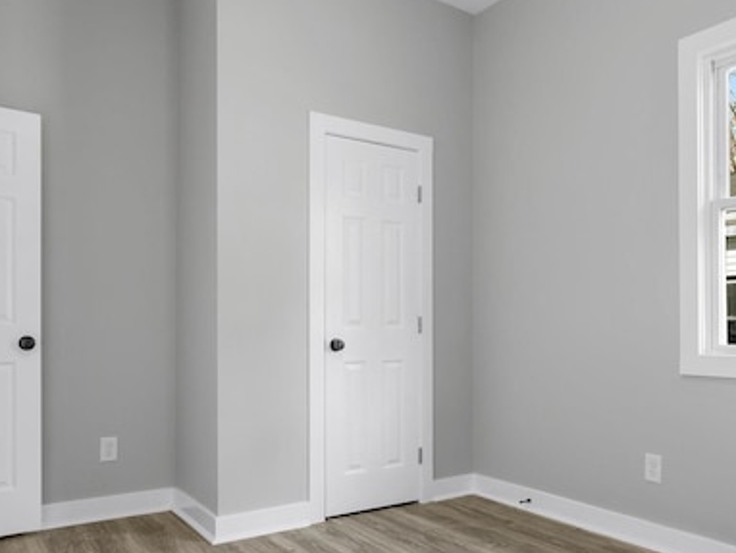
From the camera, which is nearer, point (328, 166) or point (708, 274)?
point (708, 274)

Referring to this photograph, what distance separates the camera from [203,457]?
3359 millimetres

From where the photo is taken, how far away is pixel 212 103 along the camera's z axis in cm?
337

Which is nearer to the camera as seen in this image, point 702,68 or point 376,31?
point 702,68

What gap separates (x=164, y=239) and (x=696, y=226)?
9.28 ft

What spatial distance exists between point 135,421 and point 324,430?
3.55 feet

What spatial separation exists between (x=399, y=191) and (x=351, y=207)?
0.35 m

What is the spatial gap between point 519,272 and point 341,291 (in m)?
1.06

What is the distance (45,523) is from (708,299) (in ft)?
11.3

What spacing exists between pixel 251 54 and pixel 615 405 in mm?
2549

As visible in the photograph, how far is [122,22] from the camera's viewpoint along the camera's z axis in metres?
3.83

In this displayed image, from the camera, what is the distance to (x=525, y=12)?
3850 millimetres

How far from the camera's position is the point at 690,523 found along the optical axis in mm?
2697

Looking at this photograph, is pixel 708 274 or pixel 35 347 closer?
pixel 708 274

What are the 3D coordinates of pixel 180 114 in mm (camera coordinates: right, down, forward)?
(-1063, -914, 3898)

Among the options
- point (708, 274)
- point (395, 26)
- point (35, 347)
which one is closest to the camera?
point (708, 274)

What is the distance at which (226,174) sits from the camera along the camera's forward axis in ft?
10.9

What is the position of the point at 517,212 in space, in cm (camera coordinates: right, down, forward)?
(89, -37, 382)

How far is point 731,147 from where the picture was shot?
2.81 meters

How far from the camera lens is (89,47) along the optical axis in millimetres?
3731

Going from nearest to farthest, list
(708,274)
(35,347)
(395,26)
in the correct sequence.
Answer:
1. (708,274)
2. (35,347)
3. (395,26)

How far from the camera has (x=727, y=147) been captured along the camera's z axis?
281cm

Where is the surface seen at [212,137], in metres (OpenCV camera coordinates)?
(-0.76, -0.68, 3.37)
